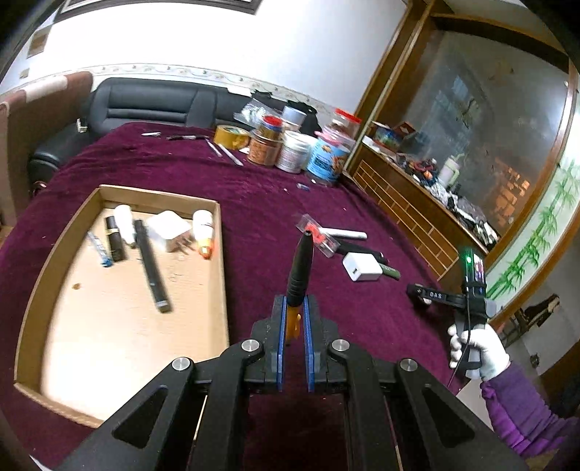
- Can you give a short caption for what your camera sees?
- Assorted small items on a purple-covered table
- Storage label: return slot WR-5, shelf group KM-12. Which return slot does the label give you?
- The label gives return slot WR-5.
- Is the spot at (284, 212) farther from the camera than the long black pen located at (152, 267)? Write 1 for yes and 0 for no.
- 1
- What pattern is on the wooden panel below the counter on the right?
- A brick-like pattern
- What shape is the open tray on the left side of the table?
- The tray is rectangular with rounded corners.
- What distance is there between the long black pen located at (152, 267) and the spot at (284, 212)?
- Close to 0.279 meters.
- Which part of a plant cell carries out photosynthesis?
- The chloroplast
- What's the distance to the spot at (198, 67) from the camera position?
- I'd say 1.193 meters.
